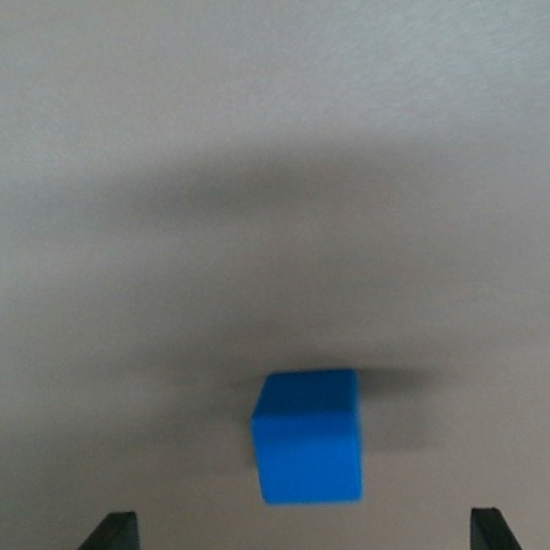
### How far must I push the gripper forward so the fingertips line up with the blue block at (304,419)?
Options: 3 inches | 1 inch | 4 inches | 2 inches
4 inches

